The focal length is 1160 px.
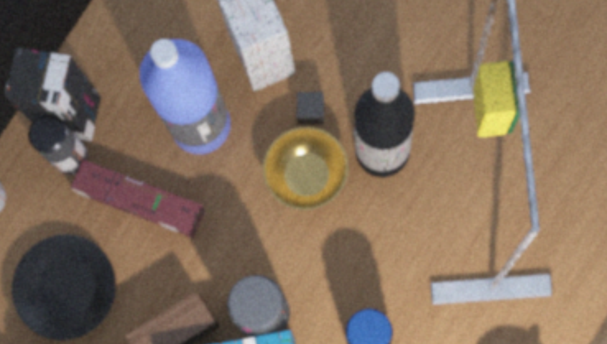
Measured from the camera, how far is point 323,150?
1.65m

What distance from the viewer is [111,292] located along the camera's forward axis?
1611 mm

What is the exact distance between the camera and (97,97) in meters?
1.68

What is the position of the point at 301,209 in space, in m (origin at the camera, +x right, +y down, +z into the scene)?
(-0.002, 0.052, 1.600)

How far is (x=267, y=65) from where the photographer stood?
1609 mm

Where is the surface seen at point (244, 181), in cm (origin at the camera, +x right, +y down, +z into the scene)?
(-8.5, 1.4, 165.7)

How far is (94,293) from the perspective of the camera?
1626mm

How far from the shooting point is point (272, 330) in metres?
1.51

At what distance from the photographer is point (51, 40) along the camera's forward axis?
199.1 centimetres

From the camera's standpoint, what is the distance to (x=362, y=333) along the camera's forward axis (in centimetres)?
148.5

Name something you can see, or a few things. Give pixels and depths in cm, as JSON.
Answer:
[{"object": "can", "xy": [56, 144], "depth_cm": 154.6}, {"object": "jar", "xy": [259, 306], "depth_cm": 148.3}, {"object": "cube", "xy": [310, 107], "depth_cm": 163.9}]
